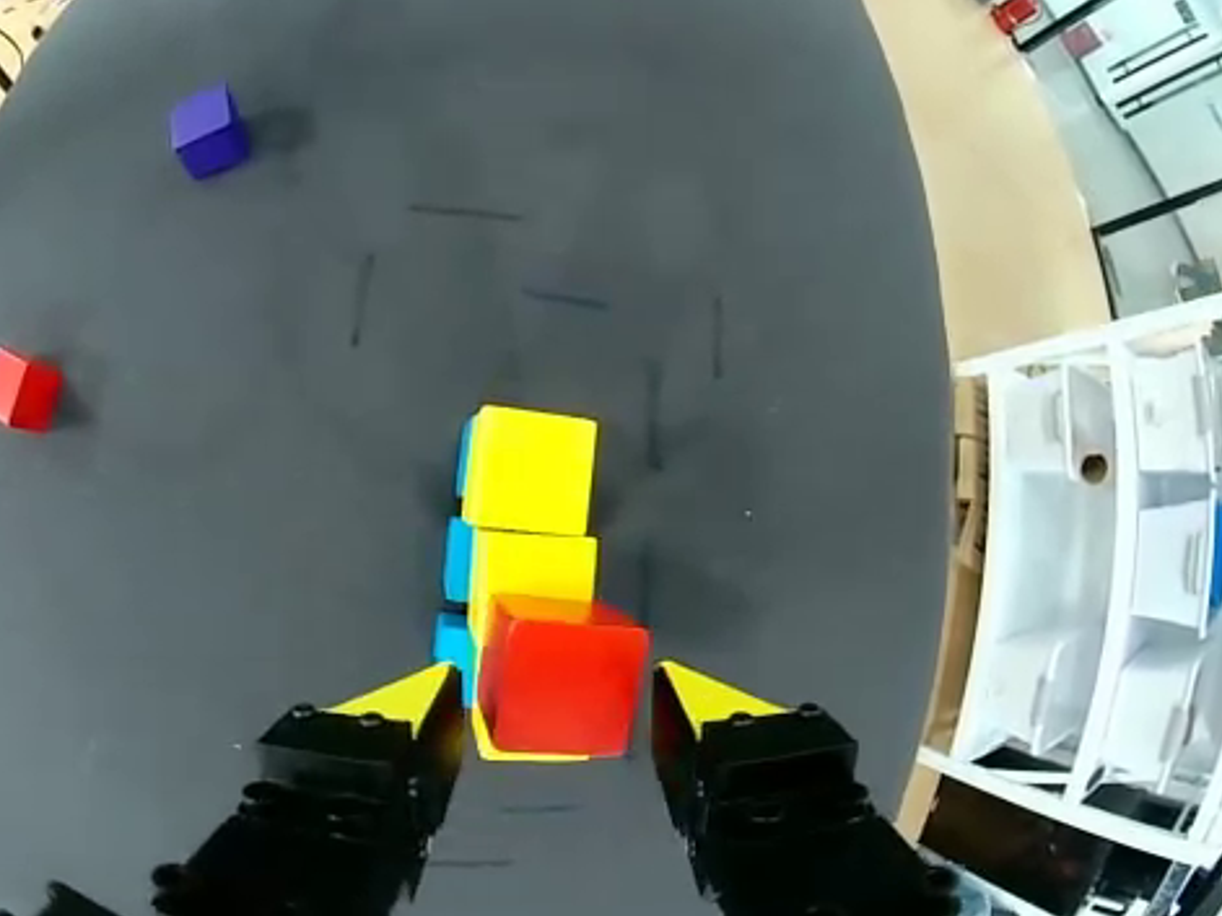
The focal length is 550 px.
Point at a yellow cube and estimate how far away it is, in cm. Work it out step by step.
Position in the image: (527, 483)
Endpoints: (467, 464), (590, 477)
Size in the image = √((590 - 467)² + (477 - 464)²) = 124 px
Physical size ≈ 3.1 cm
Distance = focal length · physical size / size in the image = 550 · 3.1 / 124 = 13.8 cm
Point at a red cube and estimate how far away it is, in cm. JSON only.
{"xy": [564, 665], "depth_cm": 10.5}
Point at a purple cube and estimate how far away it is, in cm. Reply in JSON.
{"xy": [206, 128], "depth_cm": 16.5}
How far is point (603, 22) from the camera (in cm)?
24.7
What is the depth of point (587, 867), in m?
0.221
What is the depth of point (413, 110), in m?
0.218
